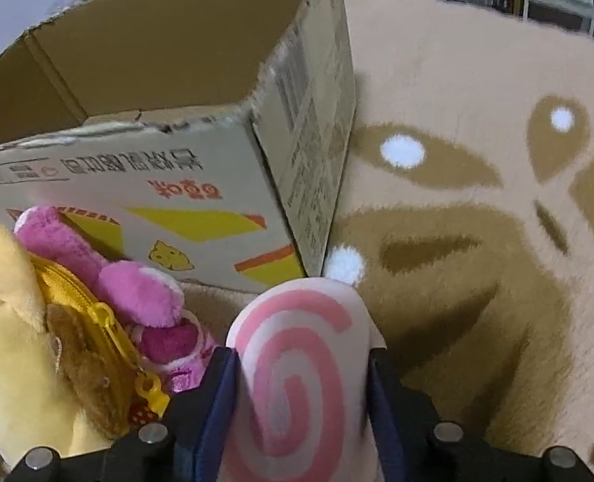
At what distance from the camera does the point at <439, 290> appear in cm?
17.0 centimetres

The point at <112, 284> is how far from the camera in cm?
12.9 centimetres

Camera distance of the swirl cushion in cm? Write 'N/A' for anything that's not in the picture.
10.1 centimetres

